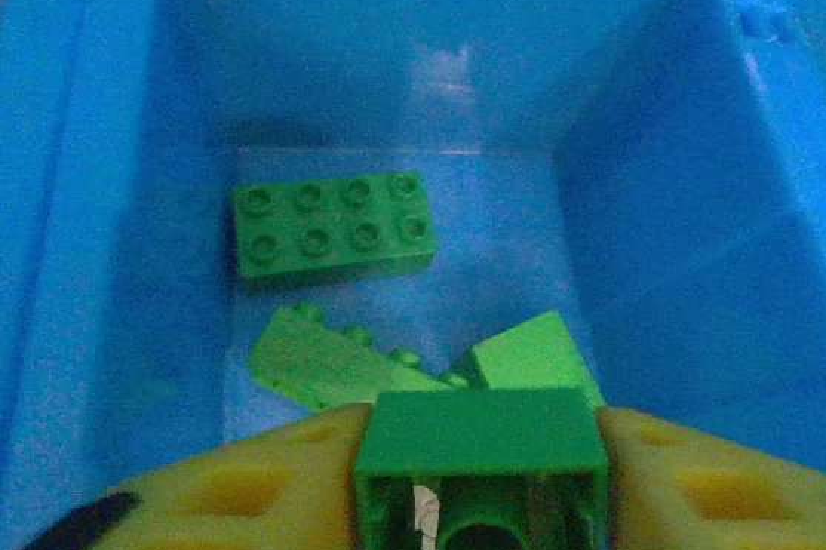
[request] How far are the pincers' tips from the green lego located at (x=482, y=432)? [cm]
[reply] 1.5 centimetres
